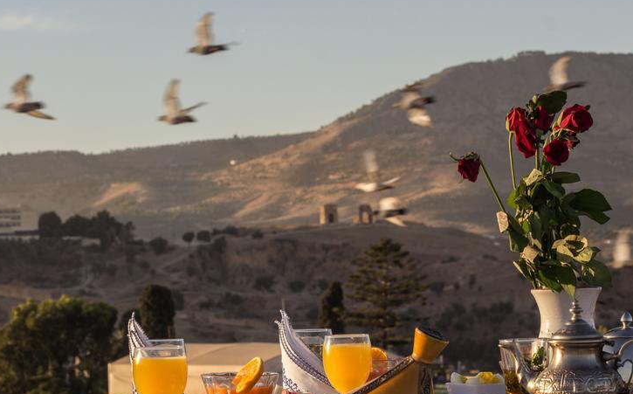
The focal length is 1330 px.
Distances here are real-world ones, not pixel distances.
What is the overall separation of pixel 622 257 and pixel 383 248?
25.2ft

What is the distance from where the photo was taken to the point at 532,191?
3098mm

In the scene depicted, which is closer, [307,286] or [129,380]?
[129,380]

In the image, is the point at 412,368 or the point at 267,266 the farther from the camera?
the point at 267,266

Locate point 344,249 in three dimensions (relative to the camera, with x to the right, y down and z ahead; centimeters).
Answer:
(166, 311, 7895)

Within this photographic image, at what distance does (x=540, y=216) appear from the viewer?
10.1 feet

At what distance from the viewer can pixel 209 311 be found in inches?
2724

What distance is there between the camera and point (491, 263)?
77.3 metres

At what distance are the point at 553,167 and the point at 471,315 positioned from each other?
204 feet

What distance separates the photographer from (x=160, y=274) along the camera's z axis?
7630cm

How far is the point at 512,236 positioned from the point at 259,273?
75.0 meters

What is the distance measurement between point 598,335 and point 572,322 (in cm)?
7

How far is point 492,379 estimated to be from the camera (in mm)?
3145

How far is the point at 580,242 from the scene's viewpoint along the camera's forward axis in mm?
2991

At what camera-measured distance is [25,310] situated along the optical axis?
52.0m

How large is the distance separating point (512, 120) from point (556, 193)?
0.23 metres

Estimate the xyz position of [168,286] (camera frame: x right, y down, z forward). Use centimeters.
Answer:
(-815, 497, 7326)

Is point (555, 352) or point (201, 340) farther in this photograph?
point (201, 340)

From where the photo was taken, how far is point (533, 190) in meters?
3.09

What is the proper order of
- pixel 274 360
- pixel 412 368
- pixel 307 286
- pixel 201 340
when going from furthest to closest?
pixel 307 286
pixel 201 340
pixel 274 360
pixel 412 368

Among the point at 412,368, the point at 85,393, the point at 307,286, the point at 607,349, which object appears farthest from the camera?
the point at 307,286

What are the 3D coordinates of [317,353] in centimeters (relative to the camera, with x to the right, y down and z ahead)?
(0, 38, 321)

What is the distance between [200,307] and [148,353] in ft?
220
